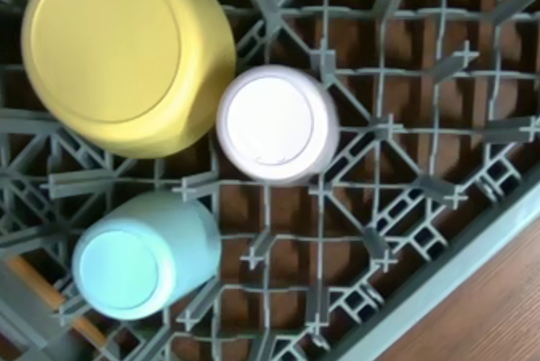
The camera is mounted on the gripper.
Width-wise, the light-blue cup comes in at 6 centimeters.
Along the camera's viewing axis, the light-blue cup is 28 centimeters out.
At full length, the light-blue cup measures close to 10 centimeters.
